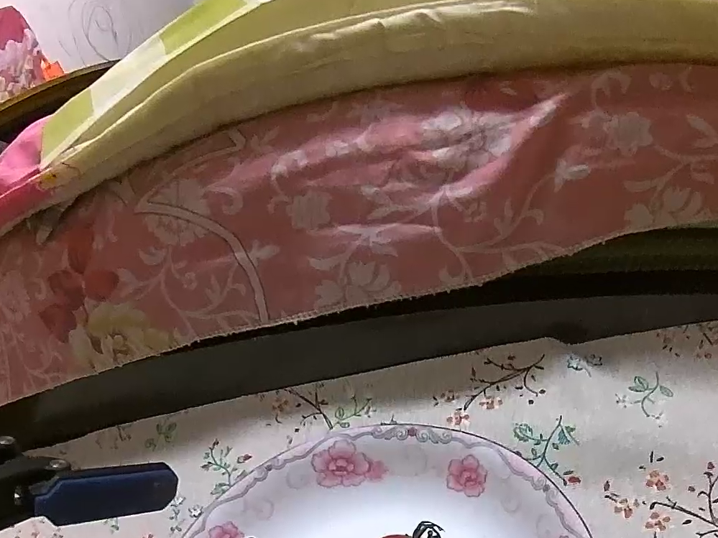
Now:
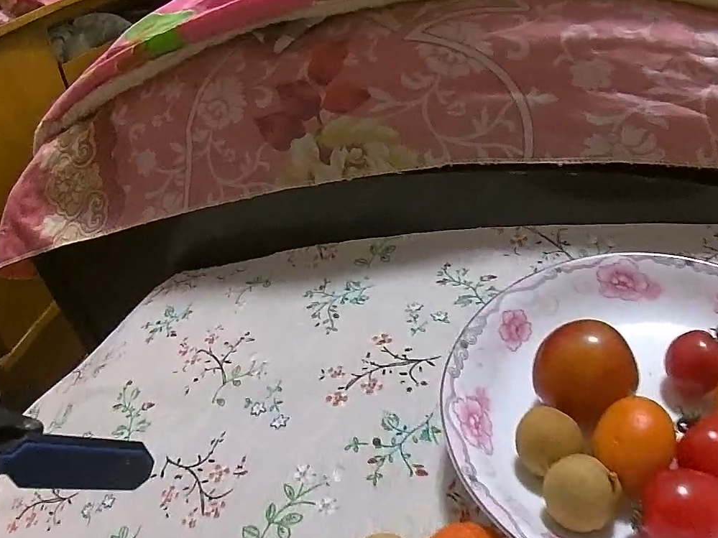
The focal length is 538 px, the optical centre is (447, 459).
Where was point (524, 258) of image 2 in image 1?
[284, 425]
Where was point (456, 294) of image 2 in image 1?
[214, 481]
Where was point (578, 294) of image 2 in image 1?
[293, 491]
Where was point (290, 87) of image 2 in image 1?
[57, 278]
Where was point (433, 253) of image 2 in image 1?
[207, 429]
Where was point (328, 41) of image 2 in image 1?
[79, 224]
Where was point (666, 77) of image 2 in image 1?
[388, 192]
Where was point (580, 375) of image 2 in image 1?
out of view
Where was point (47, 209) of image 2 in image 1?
out of view
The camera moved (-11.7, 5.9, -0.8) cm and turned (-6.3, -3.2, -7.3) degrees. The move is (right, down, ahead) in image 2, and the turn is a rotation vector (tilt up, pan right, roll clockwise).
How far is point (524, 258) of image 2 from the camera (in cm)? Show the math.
Match in image 1: (284, 425)
Lens distortion: too large to triangulate
Depth ~ 30.1 cm
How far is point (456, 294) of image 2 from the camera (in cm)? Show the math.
Match in image 1: (214, 481)
Lens distortion: too large to triangulate
Depth ~ 29.2 cm
